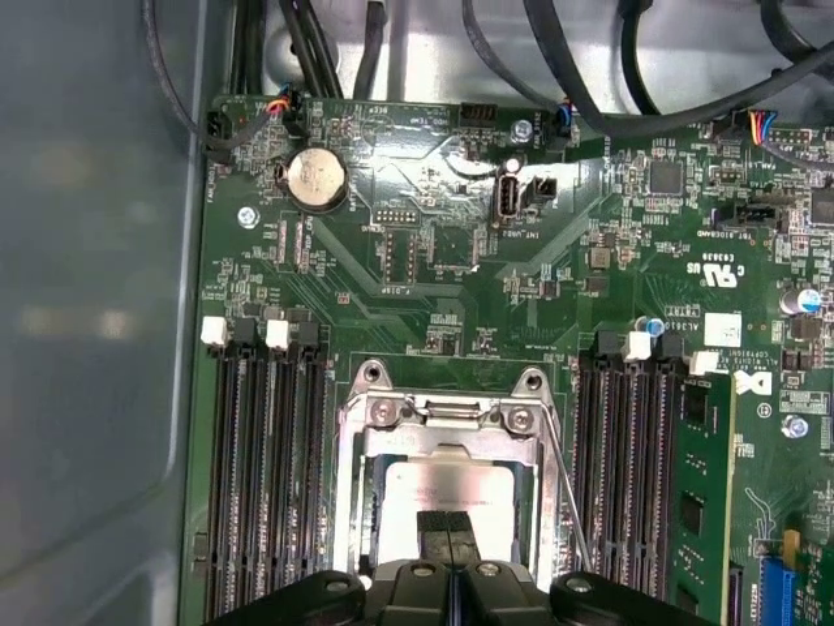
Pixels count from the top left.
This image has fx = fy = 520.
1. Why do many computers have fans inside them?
To keep parts cool
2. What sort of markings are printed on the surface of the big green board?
It has small white letters, outlines and symbols printed all over it.
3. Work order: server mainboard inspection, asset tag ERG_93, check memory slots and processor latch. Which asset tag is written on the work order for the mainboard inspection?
ERG_93
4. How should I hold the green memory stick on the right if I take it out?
By its edges, gently
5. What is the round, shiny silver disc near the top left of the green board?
Battery
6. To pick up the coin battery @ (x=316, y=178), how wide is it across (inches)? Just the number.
0.9
